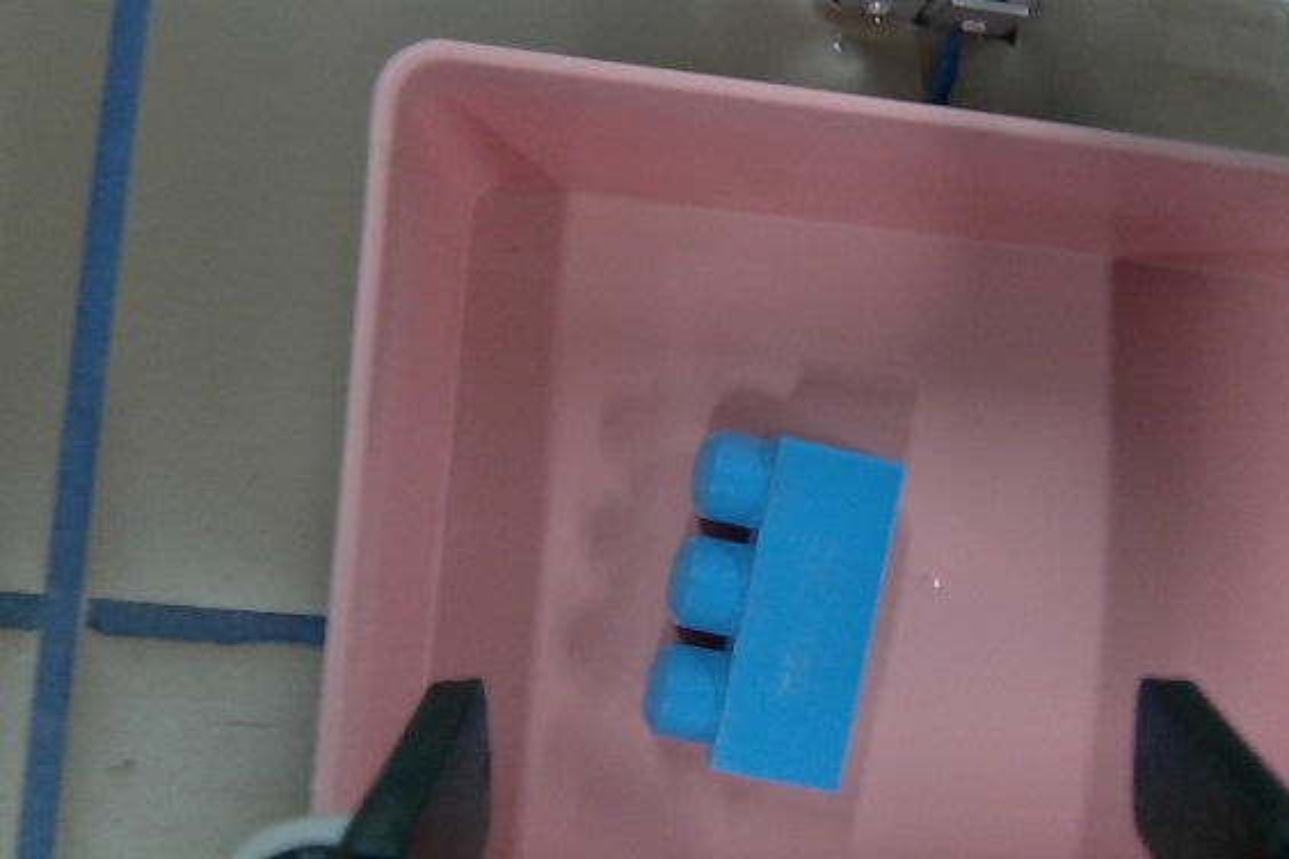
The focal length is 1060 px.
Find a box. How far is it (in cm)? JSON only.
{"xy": [1159, 368], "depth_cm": 35.6}
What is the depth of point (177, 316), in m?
0.315
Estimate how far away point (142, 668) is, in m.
0.310
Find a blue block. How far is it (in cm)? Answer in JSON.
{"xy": [789, 597], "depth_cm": 29.7}
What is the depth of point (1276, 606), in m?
0.359
